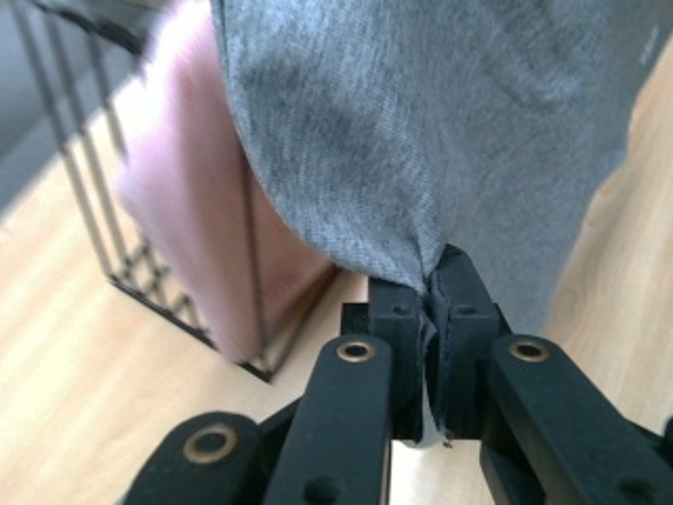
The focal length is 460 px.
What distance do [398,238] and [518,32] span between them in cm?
5.9

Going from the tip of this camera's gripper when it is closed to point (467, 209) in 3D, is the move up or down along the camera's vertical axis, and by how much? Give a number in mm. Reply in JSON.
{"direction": "up", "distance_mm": 19}

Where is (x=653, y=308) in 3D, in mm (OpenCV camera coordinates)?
(199, 35, 273)

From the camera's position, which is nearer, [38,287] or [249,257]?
[249,257]

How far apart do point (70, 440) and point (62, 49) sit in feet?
5.593

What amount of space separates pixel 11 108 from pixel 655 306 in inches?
71.59

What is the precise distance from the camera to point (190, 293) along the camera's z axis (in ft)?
0.822

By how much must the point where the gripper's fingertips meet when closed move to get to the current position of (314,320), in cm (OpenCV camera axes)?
(-3.2, 4.0, 20.7)

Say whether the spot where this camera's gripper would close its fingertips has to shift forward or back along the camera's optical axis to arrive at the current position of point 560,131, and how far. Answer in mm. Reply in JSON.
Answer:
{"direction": "forward", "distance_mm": 25}

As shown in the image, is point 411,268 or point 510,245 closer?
point 411,268

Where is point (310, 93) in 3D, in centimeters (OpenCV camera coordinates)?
(-0.5, -2.9, 8.5)

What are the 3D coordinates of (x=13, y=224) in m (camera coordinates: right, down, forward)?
(-0.289, -0.026, 0.428)

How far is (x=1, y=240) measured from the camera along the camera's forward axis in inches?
16.58

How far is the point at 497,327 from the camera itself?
0.077 meters

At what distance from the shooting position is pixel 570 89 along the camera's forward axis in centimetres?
13.0

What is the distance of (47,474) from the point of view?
12.35 inches

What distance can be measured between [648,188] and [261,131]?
325 millimetres

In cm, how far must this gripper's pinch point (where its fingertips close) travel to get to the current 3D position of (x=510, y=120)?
5.2

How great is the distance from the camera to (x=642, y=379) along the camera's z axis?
0.256m

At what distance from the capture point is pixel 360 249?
9.5 centimetres

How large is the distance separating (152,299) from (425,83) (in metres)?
0.316

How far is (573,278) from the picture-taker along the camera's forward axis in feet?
0.959

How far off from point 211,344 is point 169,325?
41 mm

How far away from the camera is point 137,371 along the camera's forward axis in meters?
0.333

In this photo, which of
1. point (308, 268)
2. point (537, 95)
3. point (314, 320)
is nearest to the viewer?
point (537, 95)

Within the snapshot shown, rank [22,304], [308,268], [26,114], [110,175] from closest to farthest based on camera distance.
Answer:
[308,268], [22,304], [110,175], [26,114]
